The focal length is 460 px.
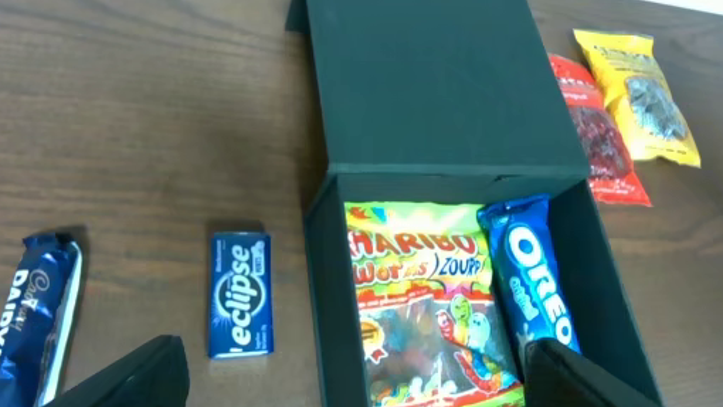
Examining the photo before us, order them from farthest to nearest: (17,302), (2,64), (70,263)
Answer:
(2,64)
(70,263)
(17,302)

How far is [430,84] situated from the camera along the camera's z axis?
12.69 inches

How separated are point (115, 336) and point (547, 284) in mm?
288

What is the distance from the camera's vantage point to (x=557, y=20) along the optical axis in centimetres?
53.9

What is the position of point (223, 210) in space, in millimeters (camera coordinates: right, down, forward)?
(-98, 5, 326)

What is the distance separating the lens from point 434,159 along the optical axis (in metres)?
0.297

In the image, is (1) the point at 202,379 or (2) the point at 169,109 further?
(2) the point at 169,109

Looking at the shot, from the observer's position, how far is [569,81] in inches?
18.53

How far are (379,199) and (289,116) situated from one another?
112mm

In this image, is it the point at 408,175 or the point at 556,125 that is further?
the point at 556,125

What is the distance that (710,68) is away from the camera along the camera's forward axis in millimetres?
606

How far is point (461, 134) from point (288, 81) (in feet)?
0.518

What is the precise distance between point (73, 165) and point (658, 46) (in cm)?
66.4

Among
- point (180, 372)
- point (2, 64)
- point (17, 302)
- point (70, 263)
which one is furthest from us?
point (2, 64)

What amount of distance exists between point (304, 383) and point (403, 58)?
0.231 m

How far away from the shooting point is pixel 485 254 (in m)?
0.356

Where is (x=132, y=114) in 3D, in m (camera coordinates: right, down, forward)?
(-0.167, -0.065, 0.331)

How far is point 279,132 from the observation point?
36.4 centimetres

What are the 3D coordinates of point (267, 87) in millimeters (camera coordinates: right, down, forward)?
(-78, -96, 377)

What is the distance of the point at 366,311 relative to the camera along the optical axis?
31.1 centimetres

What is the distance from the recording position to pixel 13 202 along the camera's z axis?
28.4cm

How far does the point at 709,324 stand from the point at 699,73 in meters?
0.342

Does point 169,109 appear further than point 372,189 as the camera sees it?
Yes
